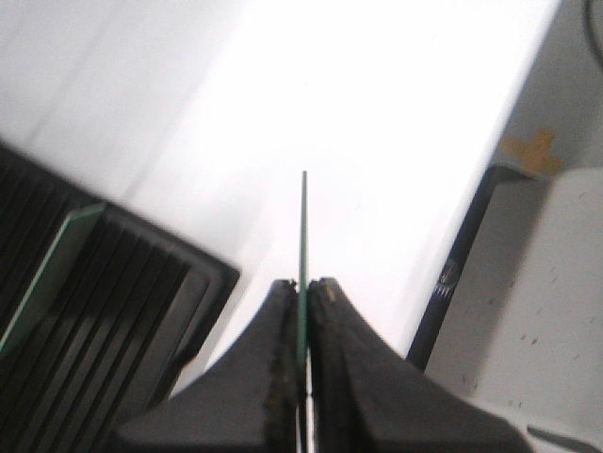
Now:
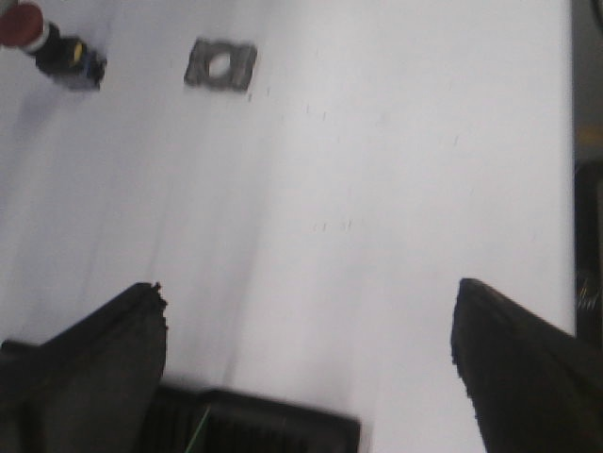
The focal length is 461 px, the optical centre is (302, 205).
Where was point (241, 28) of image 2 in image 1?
out of view
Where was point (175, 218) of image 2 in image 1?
[128, 25]
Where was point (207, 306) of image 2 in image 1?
[131, 123]
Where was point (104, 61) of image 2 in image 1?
out of view
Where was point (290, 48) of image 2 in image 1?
out of view
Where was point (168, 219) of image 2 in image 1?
[119, 23]
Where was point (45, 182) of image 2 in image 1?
out of view
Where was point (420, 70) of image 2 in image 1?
out of view
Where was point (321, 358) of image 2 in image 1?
[227, 208]
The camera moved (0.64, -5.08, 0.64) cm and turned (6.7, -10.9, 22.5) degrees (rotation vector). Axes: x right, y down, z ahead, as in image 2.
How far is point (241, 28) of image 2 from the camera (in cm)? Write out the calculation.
Same point in image 1: out of view, so can't triangulate
Depth by eye ≈ 37.0 cm
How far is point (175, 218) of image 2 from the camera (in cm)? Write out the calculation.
Same point in image 1: (128, 25)
Lens distortion: small
Without the rotation = (128, 25) rotated by (-6.7, 10.9, -22.5) degrees = (184, 148)
Disparity in y = 148 − 218 = -70 px
Pixels from centre = 148 − 205 = -57 px
Depth = (focal length × move down − pixels from centre × move ahead) ÷ disparity = (461 × (-5.08) − (-57) × 0.64) ÷ (-70) = (-2341.88 − (-36.48)) ÷ (-70) = -2305.4 ÷ (-70) = 32.9 cm
